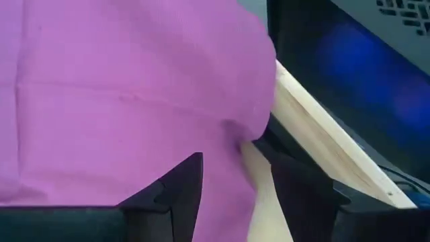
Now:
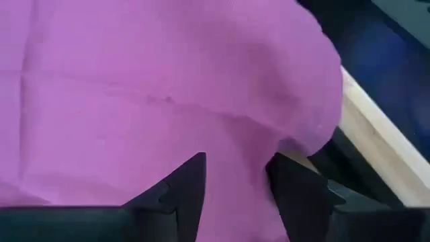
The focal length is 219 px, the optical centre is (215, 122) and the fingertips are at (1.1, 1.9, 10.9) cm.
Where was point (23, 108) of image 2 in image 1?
[19, 112]
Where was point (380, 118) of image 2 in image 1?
[310, 102]
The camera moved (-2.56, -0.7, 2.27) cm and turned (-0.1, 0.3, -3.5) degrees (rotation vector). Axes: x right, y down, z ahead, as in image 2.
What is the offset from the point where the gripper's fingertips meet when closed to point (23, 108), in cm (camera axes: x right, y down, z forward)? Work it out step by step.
In image 1: (19, 112)
Lens distortion: small
Corrected for the turn = (19, 112) rotated by (0.1, -0.3, 3.5) degrees = (18, 100)
Disparity in y = 100 - 108 = -8 px, too small to triangulate
Depth by eye ≈ 17.0 cm
Right of the camera ≈ -15.1 cm
Down from the camera ≈ -1.1 cm
From the fingertips = (right, down, depth) - fingertips = (-15.1, -1.1, 17.0) - (1.1, 1.9, 10.9) = (-16.2, -3.0, 6.1) cm
Between the fingers? no
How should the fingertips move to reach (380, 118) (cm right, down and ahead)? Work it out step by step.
In image 1: (310, 102)
Lens distortion: small
Corrected for the turn = (310, 102) rotated by (0.1, -0.3, 3.5) degrees = (310, 107)
Disparity in x = 310 - 380 = -70 px
Pixels from centre = 310 - 215 = 95 px
Depth = (focal length × move right - pixels from centre × move ahead) / disparity = (219 × (-2.56) - 95 × 2.27) / (-70) = (-560.64 - 215.65) / (-70) = -776.29 / (-70) = 11.1 cm
Right of the camera = (x - centre x) × depth / focal length = (380 - 215) × 11.1 / 219 = 8.4 cm
Down from the camera = (y - centre y) × depth / focal length = (118 - 122) × 11.1 / 219 = -0.2 cm
From the fingertips = (right, down, depth) - fingertips = (8.4, -0.2, 11.1) - (1.1, 1.9, 10.9) = (7.3, -2.1, 0.2) cm
Between the fingers? no
